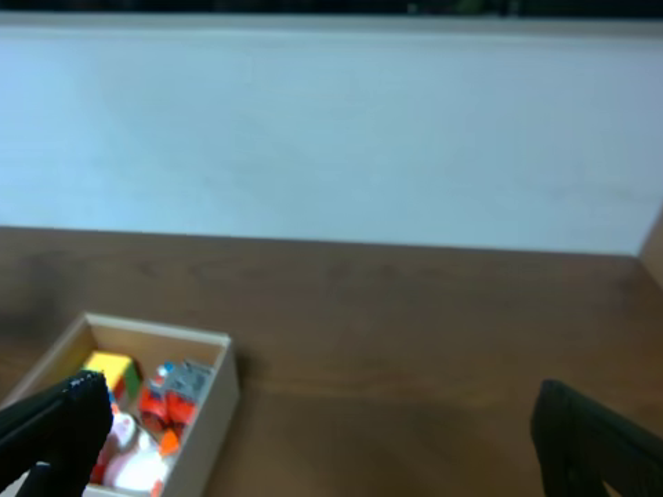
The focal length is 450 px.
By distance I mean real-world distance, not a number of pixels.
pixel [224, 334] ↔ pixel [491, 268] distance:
47 centimetres
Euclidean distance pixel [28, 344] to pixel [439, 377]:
57 centimetres
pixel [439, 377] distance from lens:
60 centimetres
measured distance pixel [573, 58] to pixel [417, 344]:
46 centimetres
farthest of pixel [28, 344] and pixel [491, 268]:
pixel [491, 268]
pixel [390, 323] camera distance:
67 centimetres
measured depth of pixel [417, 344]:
64 centimetres
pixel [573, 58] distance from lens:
64 centimetres
